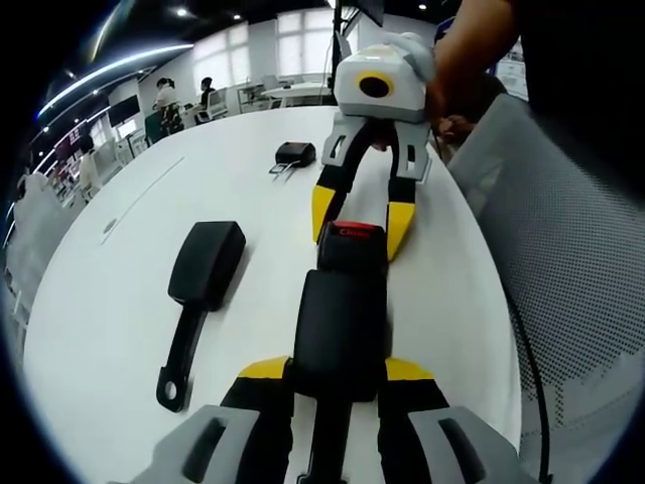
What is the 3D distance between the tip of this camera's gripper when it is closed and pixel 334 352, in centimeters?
2.0

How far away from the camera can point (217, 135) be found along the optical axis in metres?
0.474

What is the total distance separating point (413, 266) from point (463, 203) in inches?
5.81

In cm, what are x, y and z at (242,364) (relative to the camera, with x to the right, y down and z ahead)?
(-6.1, 7.2, 12.3)

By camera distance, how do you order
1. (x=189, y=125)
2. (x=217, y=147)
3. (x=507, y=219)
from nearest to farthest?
(x=507, y=219), (x=217, y=147), (x=189, y=125)

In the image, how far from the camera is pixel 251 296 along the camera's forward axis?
157 mm

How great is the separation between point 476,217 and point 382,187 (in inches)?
5.22

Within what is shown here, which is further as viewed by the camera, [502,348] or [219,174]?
[219,174]

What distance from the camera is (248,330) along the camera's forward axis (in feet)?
0.458

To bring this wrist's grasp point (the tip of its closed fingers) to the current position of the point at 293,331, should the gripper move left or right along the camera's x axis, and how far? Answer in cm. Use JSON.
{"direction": "left", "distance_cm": 3.0}

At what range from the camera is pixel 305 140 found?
1.210 ft

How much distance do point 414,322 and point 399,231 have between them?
7.1 centimetres

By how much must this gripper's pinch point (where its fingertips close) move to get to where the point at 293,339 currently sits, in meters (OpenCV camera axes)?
(-0.030, -0.003, 0.021)

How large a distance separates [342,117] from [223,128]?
57.2 centimetres

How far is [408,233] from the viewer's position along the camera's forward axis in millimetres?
201

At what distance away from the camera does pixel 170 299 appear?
15.1 centimetres

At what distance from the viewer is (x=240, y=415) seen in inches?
2.11

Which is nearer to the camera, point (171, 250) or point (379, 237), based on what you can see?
point (379, 237)

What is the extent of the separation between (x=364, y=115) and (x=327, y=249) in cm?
13.4

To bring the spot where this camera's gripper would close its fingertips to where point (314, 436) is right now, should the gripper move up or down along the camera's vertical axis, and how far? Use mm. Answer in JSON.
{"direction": "down", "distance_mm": 38}

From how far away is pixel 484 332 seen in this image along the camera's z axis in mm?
132

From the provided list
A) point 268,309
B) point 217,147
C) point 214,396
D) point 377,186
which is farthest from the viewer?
point 217,147

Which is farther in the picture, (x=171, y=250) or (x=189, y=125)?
(x=189, y=125)

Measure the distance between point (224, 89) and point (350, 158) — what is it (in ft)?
16.280

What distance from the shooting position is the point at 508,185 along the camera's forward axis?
175 millimetres

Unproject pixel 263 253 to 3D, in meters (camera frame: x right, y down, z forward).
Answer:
(-0.062, -0.004, 0.185)

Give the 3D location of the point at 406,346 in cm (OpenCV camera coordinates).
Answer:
(5.1, 6.1, 13.2)
